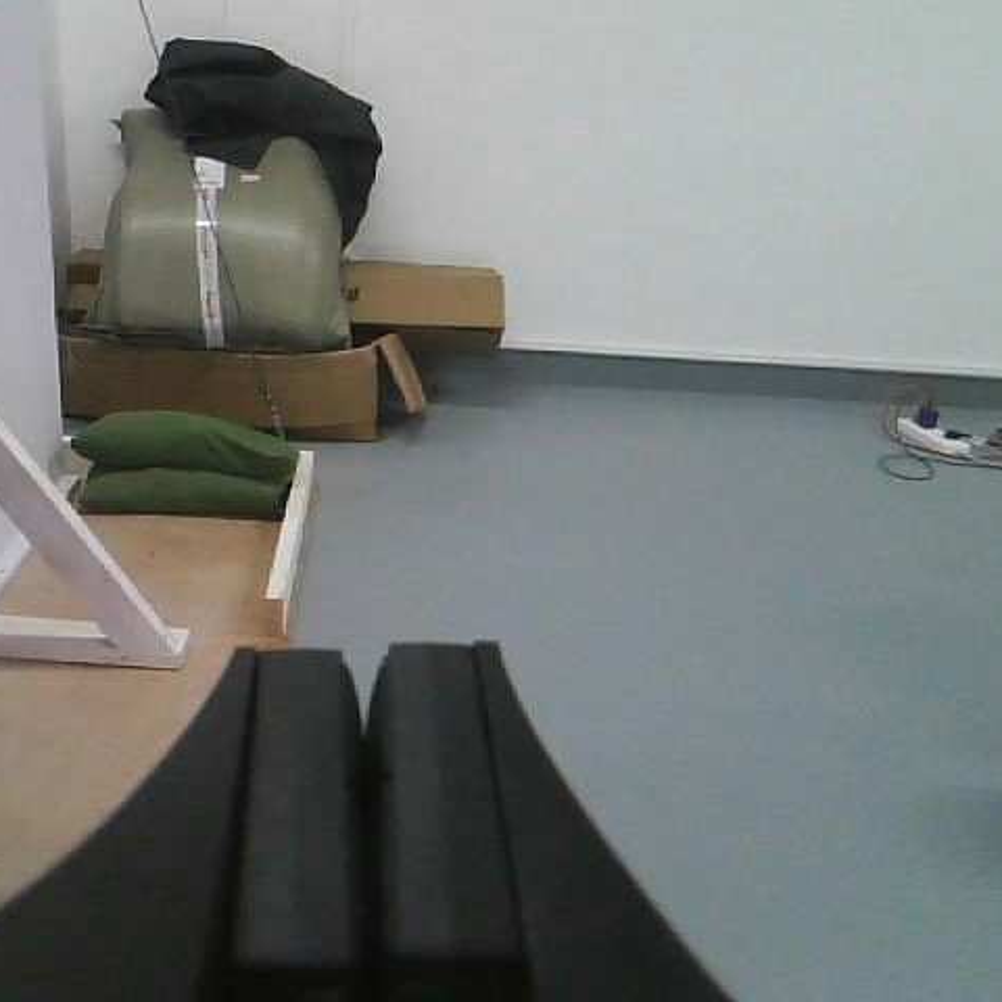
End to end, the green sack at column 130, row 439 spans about 1.5 feet.
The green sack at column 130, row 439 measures 0.4 feet across.
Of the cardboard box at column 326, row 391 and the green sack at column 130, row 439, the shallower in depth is the green sack.
